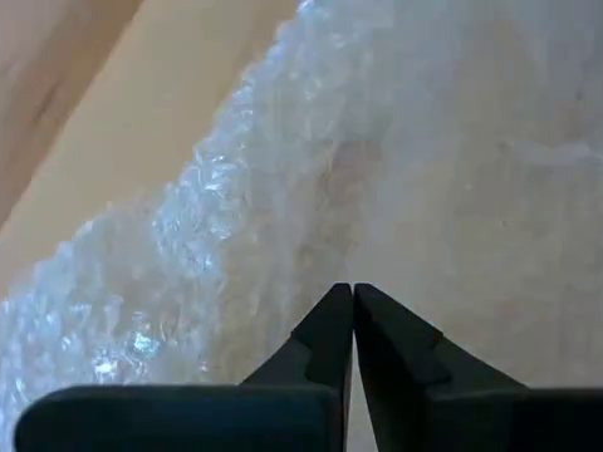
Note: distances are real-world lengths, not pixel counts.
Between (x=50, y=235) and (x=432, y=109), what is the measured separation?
0.149m

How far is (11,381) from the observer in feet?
0.393

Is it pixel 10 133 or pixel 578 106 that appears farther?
pixel 578 106

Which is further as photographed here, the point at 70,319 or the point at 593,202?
the point at 593,202

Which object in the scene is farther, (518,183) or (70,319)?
(518,183)

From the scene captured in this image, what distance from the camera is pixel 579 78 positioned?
0.185 meters

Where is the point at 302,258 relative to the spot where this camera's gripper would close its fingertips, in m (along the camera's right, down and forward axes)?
(-0.014, -0.009, 0.031)

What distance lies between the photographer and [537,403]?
1.32 inches

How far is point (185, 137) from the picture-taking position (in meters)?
0.150

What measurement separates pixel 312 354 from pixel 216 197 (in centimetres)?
8.9

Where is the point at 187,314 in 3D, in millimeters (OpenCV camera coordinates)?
(-36, 28, 131)

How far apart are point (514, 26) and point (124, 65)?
0.177 metres

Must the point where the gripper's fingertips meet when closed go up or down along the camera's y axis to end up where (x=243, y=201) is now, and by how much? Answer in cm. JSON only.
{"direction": "up", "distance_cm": 2.9}

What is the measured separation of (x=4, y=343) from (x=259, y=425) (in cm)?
12.3

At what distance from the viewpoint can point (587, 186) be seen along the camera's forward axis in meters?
0.164

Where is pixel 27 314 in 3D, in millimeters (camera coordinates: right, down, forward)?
(-84, 27, 126)

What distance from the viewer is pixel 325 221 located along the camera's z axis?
14.5 centimetres

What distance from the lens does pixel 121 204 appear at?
0.140 m

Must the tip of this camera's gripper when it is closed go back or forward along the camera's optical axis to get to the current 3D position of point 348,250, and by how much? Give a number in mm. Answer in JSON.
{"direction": "forward", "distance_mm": 34}

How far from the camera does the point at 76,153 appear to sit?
14.3 centimetres

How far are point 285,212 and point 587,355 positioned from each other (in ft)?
0.389

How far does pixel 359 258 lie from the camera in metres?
0.142

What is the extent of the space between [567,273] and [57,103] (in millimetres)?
198

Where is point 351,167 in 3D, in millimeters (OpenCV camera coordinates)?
(19, -22, 153)

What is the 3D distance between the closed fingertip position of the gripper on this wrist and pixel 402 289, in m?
0.037
